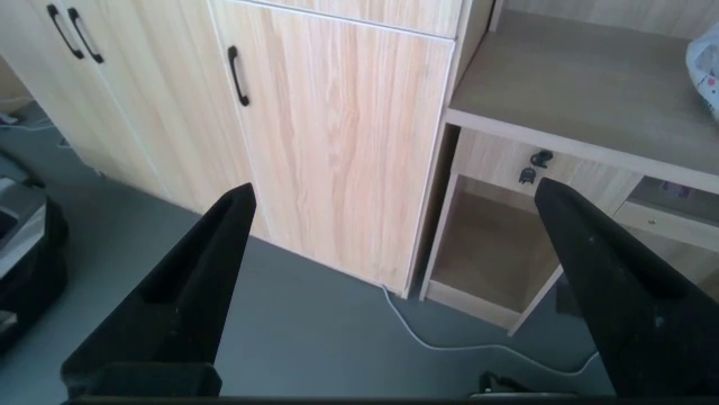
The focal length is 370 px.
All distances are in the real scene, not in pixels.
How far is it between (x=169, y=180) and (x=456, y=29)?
99.7 cm

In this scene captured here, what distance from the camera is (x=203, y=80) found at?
78.6 centimetres

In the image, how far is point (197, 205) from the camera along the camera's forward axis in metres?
1.21

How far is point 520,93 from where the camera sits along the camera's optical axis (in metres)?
0.65

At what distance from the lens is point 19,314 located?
1.01 m

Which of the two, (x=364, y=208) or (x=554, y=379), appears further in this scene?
(x=554, y=379)

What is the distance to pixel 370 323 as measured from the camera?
1097 mm

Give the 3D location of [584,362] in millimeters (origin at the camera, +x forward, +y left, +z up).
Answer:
(1025, -629, -415)

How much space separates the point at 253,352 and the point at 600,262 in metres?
1.08

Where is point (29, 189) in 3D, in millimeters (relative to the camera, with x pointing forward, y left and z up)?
(1053, 939, 69)

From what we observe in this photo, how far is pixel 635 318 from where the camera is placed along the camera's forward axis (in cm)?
8.3

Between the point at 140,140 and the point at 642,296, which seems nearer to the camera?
the point at 642,296

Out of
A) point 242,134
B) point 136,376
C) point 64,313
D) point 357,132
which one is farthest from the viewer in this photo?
point 64,313

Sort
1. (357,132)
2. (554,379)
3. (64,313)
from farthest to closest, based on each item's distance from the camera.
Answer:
(64,313)
(554,379)
(357,132)

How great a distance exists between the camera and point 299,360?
1.03 meters

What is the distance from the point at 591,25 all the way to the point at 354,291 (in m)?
0.92

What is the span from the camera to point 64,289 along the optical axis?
1.15 m

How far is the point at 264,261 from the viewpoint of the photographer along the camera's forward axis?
122.3cm

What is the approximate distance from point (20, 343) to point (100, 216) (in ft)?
1.47

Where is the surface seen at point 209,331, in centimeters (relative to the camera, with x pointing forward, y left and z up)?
(9.5, 3.8, -3.0)

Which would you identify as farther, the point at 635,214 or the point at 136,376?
the point at 635,214

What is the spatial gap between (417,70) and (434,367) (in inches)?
31.20

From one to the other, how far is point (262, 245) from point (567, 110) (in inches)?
38.48
